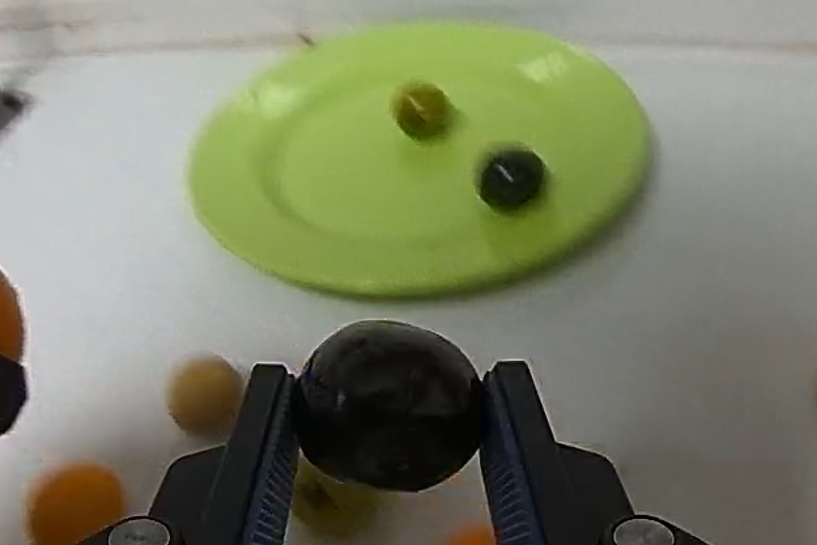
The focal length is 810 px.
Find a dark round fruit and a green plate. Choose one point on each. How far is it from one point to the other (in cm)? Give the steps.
Dark round fruit: pixel (387, 405), depth: about 10.5 cm
Green plate: pixel (307, 182), depth: about 38.4 cm
Difference in the image plane: about 4.6 cm
Depth difference = 38.4 - 10.5 = 27.9 cm
Distance = sqrt(difference in the image plane^2 + depth difference^2) = sqrt(4.6^2 + 27.9^2) = 28.3 cm
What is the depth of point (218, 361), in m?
0.273
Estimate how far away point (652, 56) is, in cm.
45.2
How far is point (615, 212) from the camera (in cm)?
34.4
